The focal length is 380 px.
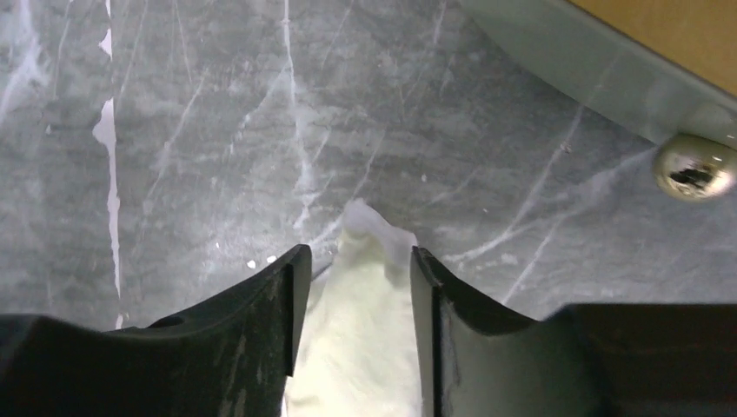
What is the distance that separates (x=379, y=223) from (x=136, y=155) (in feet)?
0.39

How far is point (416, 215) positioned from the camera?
0.610ft

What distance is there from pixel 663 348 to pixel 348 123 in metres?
0.15

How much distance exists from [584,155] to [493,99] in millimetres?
52

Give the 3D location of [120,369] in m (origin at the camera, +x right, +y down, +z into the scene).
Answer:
(-0.031, 0.019, 0.045)

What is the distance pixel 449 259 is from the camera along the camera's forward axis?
193 mm

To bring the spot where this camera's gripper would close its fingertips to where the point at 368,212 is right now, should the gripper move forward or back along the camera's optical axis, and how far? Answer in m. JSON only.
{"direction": "forward", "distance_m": 0.036}

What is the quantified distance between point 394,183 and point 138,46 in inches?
5.01

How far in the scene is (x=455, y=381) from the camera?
7.2cm

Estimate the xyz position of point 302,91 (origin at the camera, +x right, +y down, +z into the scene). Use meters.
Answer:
(-0.033, -0.051, 0.168)

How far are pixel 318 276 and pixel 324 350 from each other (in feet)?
0.15

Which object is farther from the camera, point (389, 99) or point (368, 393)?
point (368, 393)

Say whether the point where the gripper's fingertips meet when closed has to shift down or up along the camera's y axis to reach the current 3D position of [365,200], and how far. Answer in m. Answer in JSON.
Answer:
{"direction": "up", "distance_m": 0.022}

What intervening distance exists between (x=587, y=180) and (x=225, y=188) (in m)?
0.17

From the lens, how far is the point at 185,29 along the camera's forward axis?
0.524 ft

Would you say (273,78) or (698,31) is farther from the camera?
(273,78)

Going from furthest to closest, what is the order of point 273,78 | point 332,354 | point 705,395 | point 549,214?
point 332,354 > point 549,214 > point 273,78 > point 705,395

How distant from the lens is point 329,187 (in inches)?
7.14

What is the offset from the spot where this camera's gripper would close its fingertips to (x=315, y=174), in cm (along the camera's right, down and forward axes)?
(-2.3, -3.4, 3.0)

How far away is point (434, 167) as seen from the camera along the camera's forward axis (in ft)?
0.59

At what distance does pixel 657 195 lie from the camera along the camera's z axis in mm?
183

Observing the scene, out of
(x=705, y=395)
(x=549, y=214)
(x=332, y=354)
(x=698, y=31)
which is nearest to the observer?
(x=705, y=395)

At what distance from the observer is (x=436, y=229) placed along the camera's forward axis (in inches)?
7.41

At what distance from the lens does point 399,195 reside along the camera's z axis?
183mm

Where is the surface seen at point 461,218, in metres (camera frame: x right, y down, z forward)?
(0.043, 0.006, 0.186)

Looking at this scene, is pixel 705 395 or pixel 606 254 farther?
pixel 606 254

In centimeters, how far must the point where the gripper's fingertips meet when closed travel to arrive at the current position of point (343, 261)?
4.5
